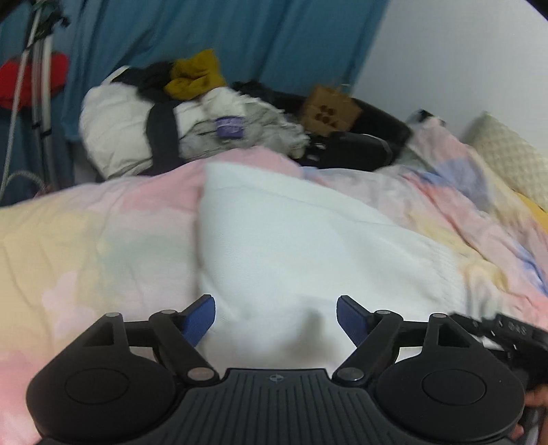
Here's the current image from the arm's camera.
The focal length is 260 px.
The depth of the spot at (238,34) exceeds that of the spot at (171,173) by 66 cm.
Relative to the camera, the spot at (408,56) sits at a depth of 117 cm.
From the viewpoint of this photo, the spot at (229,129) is 84 cm away.
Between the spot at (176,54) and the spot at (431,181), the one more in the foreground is the spot at (431,181).
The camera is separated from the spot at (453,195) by 69 cm.
